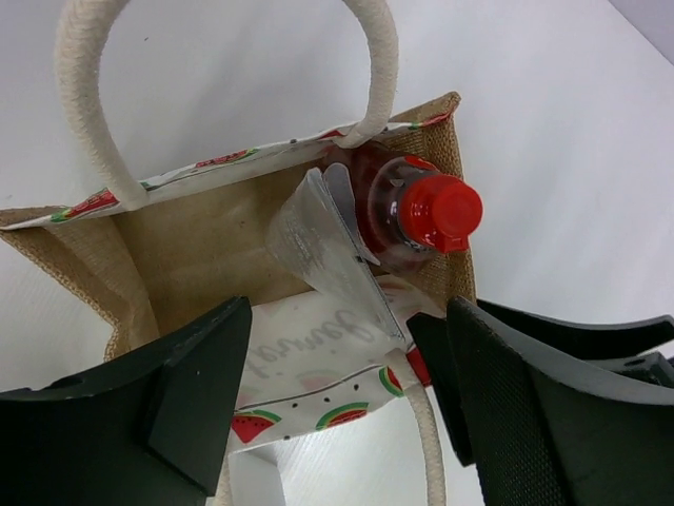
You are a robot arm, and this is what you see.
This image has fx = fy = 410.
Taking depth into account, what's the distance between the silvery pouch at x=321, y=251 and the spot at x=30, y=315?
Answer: Somewhere around 10.1 in.
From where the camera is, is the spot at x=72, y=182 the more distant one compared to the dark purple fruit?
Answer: I can't answer that: there isn't a dark purple fruit in the photo.
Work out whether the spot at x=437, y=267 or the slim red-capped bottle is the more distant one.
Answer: My answer is the spot at x=437, y=267.
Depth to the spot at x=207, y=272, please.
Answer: The spot at x=207, y=272 sits about 12.9 in away.
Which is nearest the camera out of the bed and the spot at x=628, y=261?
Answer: I can't answer that: there isn't a bed in the photo.
